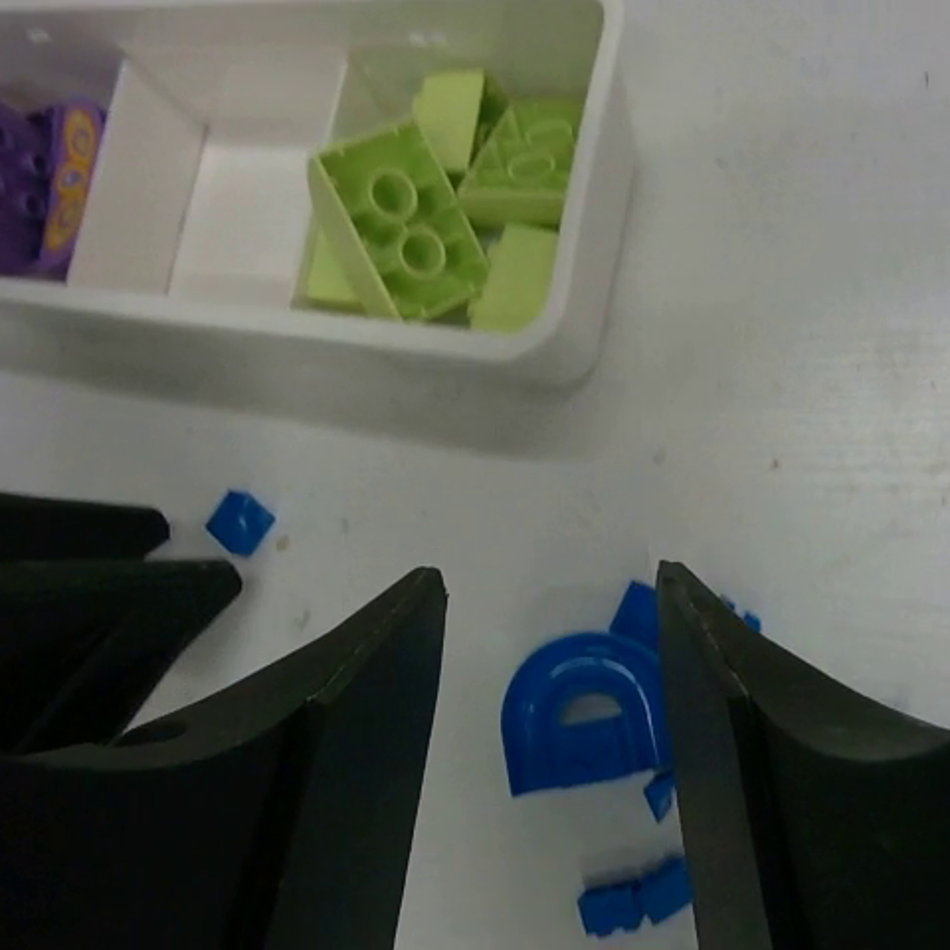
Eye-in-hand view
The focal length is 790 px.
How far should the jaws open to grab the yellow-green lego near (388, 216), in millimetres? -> 34
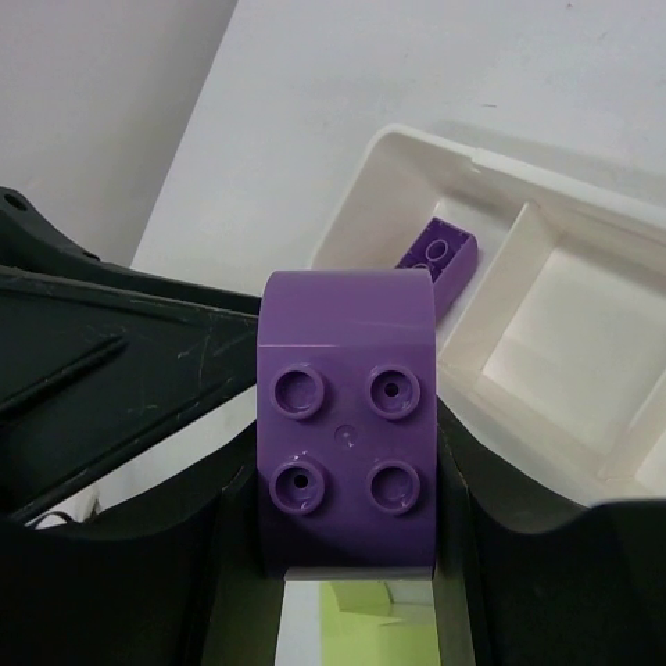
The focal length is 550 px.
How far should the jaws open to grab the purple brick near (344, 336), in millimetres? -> 31
